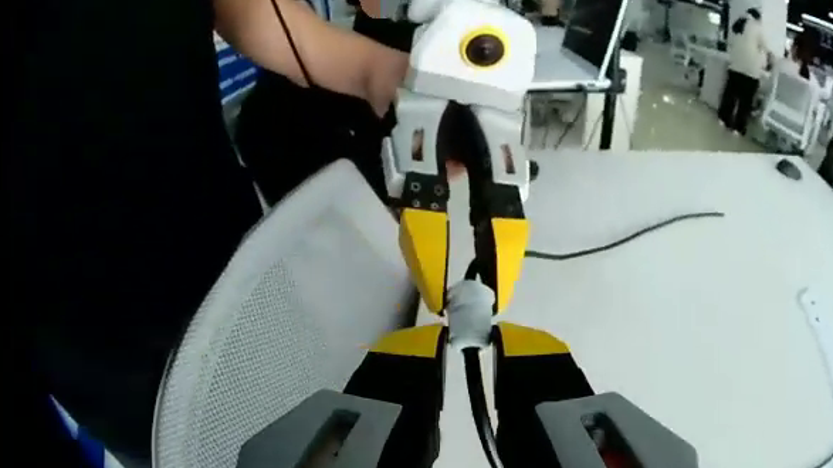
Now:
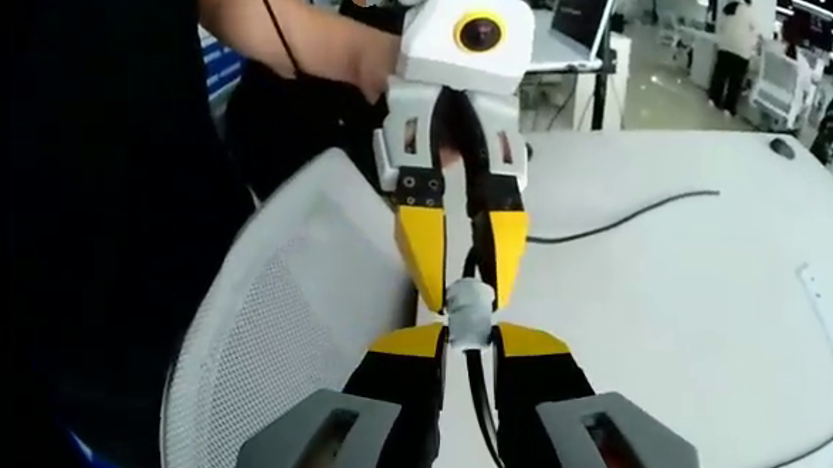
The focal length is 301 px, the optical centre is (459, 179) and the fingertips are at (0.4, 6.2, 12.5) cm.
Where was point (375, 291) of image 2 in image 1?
[377, 298]
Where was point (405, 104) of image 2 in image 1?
[413, 115]
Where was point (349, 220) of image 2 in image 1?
[355, 229]
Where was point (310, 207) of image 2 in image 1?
[317, 215]
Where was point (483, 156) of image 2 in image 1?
[486, 166]
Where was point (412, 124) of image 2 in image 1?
[419, 133]
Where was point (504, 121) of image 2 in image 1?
[507, 134]
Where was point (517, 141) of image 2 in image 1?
[519, 153]
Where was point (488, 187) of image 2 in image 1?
[491, 196]
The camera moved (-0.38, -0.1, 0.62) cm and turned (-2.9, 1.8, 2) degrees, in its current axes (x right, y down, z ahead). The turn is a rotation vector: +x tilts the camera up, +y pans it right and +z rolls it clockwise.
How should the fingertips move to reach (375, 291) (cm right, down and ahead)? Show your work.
In image 1: (377, 298)
Lens distortion: small
Corrected for the turn = (377, 298) rotated by (2.9, -1.8, -2) degrees = (372, 285)
Disparity in y = 285 - 291 = -6 px, too small to triangulate
Depth ~ 30.8 cm
Right of the camera ~ -9.3 cm
Down from the camera ~ 12.4 cm
Offset = (right, down, depth) - fingertips = (-9.3, 12.4, 30.8) - (0.4, 6.2, 12.5) = (-9.7, 6.2, 18.3) cm
Is that point where the fingertips would close? no
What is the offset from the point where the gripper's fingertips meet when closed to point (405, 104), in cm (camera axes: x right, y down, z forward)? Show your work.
In image 1: (413, 115)
Lens distortion: small
Corrected for the turn = (413, 115) rotated by (2.9, -1.8, -2) degrees = (400, 100)
Disparity in x = 400 - 405 = -5 px, too small to triangulate
Depth ~ 15.4 cm
Right of the camera ~ -2.9 cm
Down from the camera ~ -4.0 cm
Offset = (right, down, depth) - fingertips = (-2.9, -4.0, 15.4) - (0.4, 6.2, 12.5) = (-3.3, -10.2, 2.9) cm
Is that point where the fingertips would close? no
